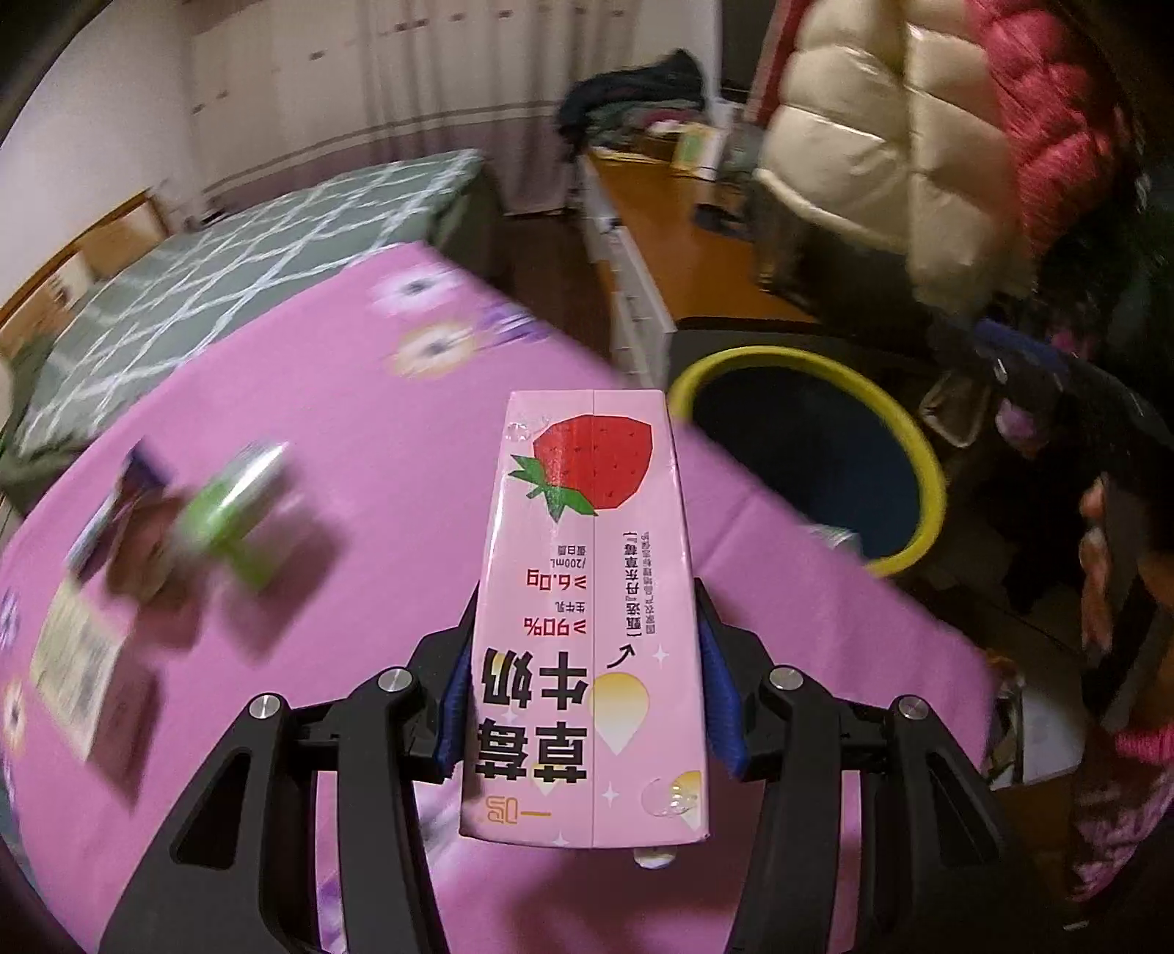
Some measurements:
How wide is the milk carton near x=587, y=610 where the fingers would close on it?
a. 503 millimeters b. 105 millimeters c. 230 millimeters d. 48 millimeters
d.
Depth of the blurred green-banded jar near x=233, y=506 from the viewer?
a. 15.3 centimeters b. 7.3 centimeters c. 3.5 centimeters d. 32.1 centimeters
a.
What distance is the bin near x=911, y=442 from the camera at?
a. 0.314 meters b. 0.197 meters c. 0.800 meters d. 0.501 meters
a.
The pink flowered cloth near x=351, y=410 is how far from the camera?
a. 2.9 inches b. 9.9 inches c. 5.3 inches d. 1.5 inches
b.
